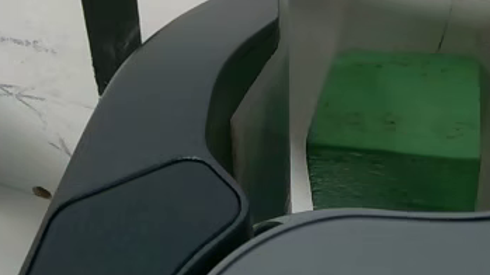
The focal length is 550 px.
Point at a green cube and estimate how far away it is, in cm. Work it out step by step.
Pixel: (395, 131)
Endpoints: (311, 129), (479, 133)
Apparent span = sqrt((479 - 311)^2 + (133 - 129)^2) = 168 px
Physical span: about 3.8 cm
Distance = focal length * physical span / apparent span = 550 * 3.8 / 168 = 12.4 cm
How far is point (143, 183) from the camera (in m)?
0.07
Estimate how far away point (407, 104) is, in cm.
13.3
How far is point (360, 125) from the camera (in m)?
0.13
